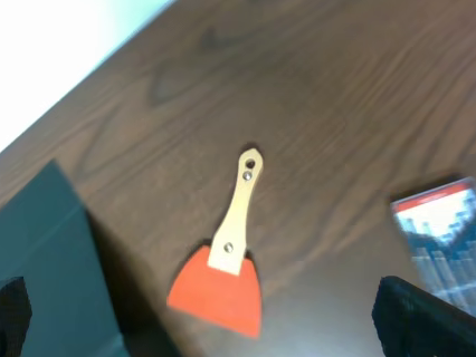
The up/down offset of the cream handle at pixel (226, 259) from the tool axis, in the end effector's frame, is 166 mm down.
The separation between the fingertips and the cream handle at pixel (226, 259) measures 290 mm.
